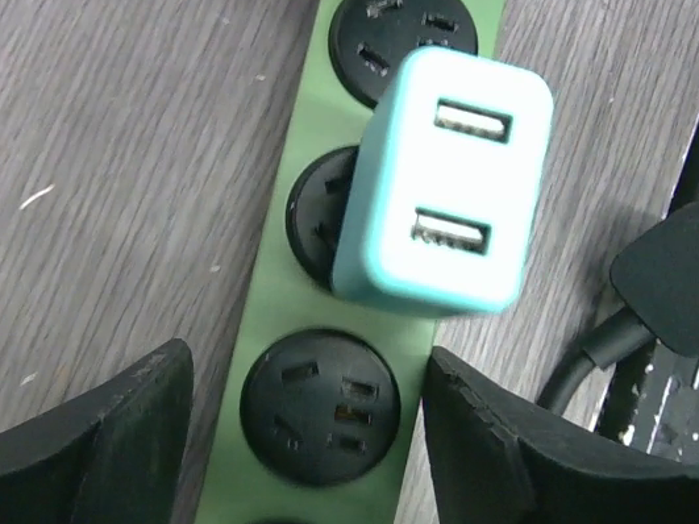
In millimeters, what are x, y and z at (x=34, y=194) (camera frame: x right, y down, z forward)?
(-85, -18, 148)

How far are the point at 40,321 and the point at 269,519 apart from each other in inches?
3.13

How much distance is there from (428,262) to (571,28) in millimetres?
137

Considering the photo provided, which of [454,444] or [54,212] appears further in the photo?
[54,212]

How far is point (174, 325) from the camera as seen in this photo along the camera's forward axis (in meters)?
0.153

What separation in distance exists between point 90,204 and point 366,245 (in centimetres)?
9.7

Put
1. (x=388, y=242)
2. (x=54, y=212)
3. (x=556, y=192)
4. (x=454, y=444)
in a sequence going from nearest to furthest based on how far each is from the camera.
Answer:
(x=388, y=242) → (x=454, y=444) → (x=54, y=212) → (x=556, y=192)

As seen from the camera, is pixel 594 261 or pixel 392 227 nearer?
pixel 392 227

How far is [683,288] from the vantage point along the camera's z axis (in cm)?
15.7

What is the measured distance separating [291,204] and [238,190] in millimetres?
35

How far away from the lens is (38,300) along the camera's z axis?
14.6cm

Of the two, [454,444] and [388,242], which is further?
[454,444]

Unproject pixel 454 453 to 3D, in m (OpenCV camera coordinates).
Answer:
(0.020, 0.037, 0.110)

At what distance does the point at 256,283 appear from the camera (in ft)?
0.430

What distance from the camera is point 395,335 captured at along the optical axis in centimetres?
13.4

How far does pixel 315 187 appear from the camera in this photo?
0.429 feet

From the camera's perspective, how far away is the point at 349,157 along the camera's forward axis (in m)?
0.134

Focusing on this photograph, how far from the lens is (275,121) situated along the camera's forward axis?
0.164m

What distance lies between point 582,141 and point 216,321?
0.126 metres

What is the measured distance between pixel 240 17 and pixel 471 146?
0.104 metres

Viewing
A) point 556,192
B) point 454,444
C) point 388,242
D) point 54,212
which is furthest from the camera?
point 556,192

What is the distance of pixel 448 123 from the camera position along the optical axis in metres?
0.092

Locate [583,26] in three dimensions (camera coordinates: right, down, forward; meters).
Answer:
(0.074, -0.075, 0.188)
